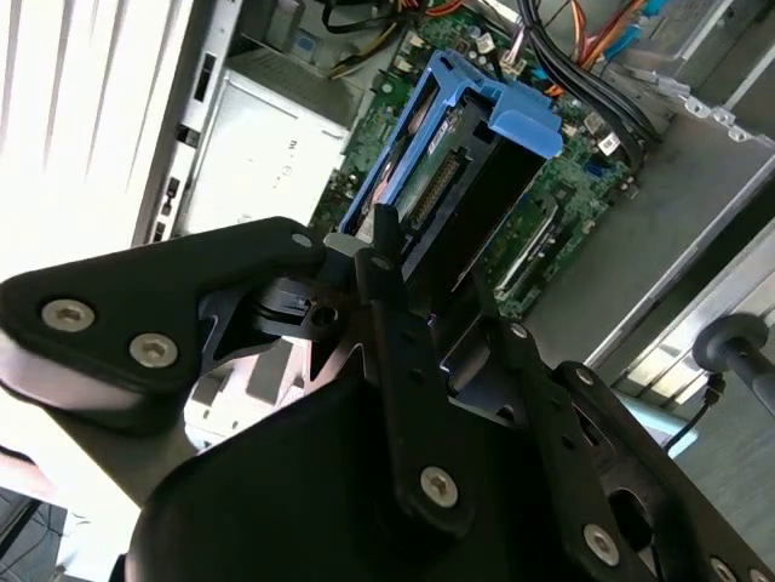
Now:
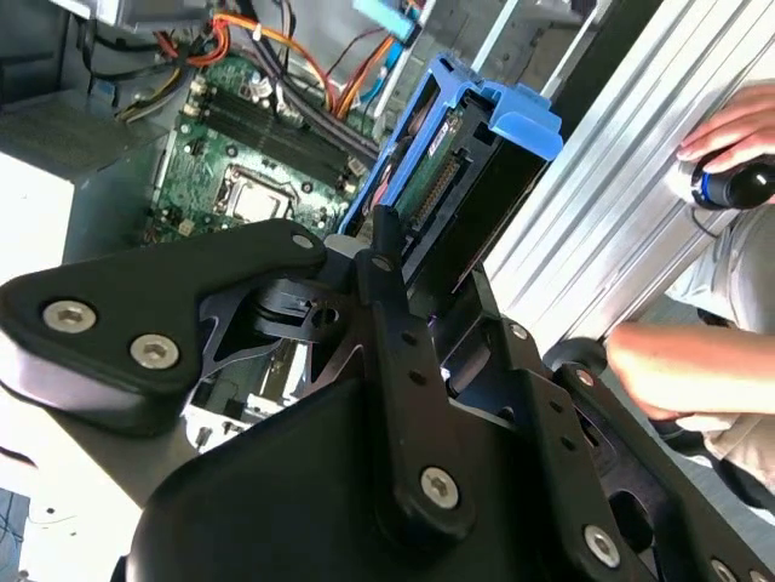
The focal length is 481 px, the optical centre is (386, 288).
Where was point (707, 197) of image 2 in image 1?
out of view
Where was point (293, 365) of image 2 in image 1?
hidden
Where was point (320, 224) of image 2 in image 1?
hidden
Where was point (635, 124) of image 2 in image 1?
out of view
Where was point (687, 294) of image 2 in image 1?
out of view
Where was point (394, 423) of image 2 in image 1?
on the gripper
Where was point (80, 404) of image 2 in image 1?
on the gripper
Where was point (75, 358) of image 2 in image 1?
on the gripper
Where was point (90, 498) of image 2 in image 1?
on the gripper
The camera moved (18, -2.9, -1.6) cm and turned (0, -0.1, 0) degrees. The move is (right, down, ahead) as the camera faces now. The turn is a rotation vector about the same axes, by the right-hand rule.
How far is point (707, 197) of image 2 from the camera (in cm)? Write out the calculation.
Same point in image 1: out of view, so can't triangulate
Estimated depth ≈ 43.9 cm
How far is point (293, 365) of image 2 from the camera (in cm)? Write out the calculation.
Same point in image 1: hidden, so can't triangulate
Estimated depth ≈ 49.1 cm
